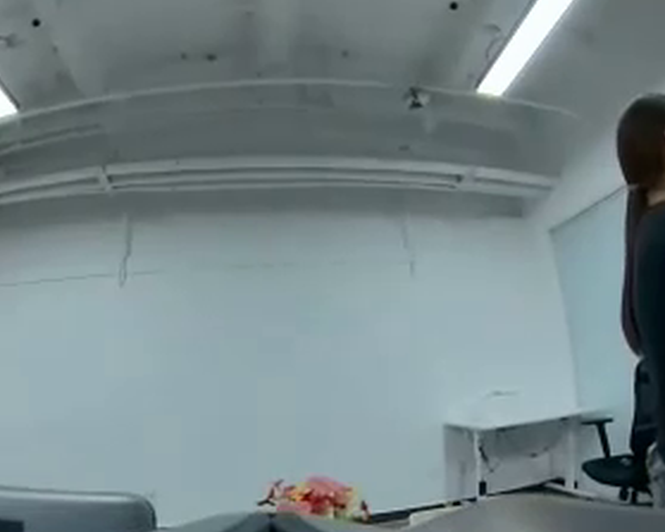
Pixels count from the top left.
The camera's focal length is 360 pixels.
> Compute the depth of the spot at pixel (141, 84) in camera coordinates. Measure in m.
Approx. 2.77 m.
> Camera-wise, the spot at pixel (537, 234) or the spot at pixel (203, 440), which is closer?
The spot at pixel (203, 440).
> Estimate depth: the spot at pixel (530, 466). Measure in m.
Approx. 2.54 m.
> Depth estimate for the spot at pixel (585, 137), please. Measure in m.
Approx. 2.75 m.
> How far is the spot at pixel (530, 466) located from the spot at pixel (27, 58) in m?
Approx. 5.14 m.
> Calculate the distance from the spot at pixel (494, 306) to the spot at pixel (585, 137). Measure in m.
Approx. 1.63 m.
